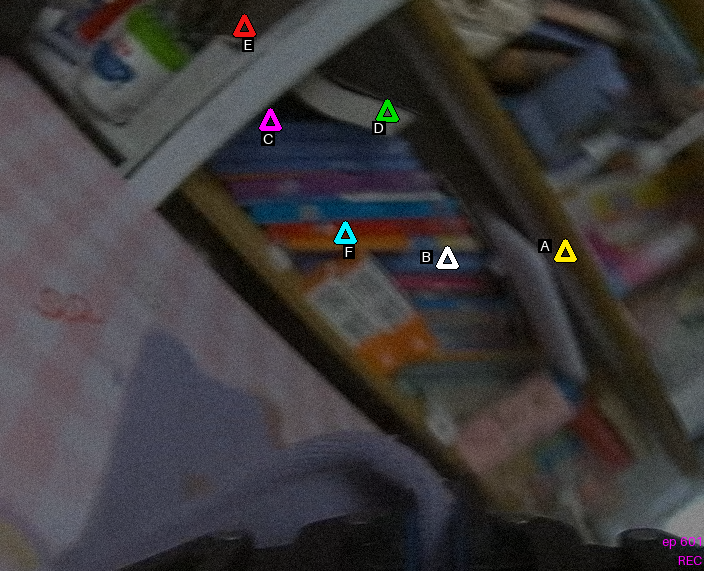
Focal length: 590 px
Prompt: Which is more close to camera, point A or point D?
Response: Point D.

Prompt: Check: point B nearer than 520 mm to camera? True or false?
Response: False.

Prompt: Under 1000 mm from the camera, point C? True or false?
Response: True.

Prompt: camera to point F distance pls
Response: 677 mm.

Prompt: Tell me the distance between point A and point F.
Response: 268 mm.

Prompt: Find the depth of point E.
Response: 687 mm.

